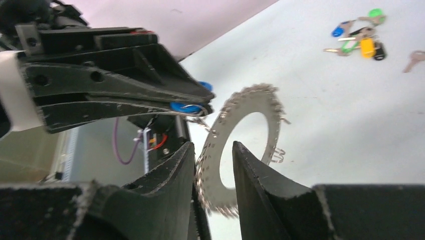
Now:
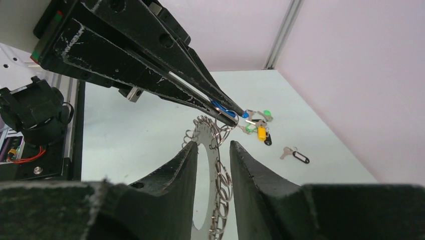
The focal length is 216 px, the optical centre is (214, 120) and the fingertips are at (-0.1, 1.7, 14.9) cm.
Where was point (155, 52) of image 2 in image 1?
[97, 89]
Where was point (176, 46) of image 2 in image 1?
[108, 76]
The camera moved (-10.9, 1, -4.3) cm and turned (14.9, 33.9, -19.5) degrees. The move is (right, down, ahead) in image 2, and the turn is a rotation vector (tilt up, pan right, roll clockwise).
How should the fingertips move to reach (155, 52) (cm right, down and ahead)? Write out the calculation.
Match in image 1: (97, 89)
Lens distortion: small
Without the rotation = (97, 89) rotated by (-14.9, -33.9, 19.5) degrees = (-148, 46)
Disparity in x = -148 − 155 = -303 px
Pixels from centre = -148 − 214 = -362 px
Depth = (focal length × move right − pixels from centre × move ahead) / disparity = (216 × (-10.9) − (-362) × (-4.3)) / (-303) = (-2354.4 − 1556.6) / (-303) = -3911 / (-303) = 12.9 cm
Right of the camera = (x − centre x) × depth / focal length = (155 − 214) × 12.9 / 216 = -3.5 cm
Down from the camera = (y − centre y) × depth / focal length = (52 − 120) × 12.9 / 216 = -4.1 cm
From the fingertips = (right, down, depth) − fingertips = (-3.5, -4.1, 12.9) − (-0.1, 1.7, 14.9) = (-3.4, -5.8, -2.0) cm
If I closed now, would that point be between the fingertips? no
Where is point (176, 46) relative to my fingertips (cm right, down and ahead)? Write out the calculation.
Match in image 1: (108, 76)
Lens distortion: small
Without the rotation = (108, 76) rotated by (-14.9, -33.9, 19.5) degrees = (-103, 39)
Disparity in x = -103 − 176 = -279 px
Pixels from centre = -103 − 214 = -317 px
Depth = (focal length × move right − pixels from centre × move ahead) / disparity = (216 × (-10.9) − (-317) × (-4.3)) / (-279) = (-2354.4 − 1363.1) / (-279) = -3717.5 / (-279) = 13.3 cm
Right of the camera = (x − centre x) × depth / focal length = (176 − 214) × 13.3 / 216 = -2.3 cm
Down from the camera = (y − centre y) × depth / focal length = (46 − 120) × 13.3 / 216 = -4.6 cm
From the fingertips = (right, down, depth) − fingertips = (-2.3, -4.6, 13.3) − (-0.1, 1.7, 14.9) = (-2.2, -6.3, -1.6) cm
If I closed now, would that point be between the fingertips? no
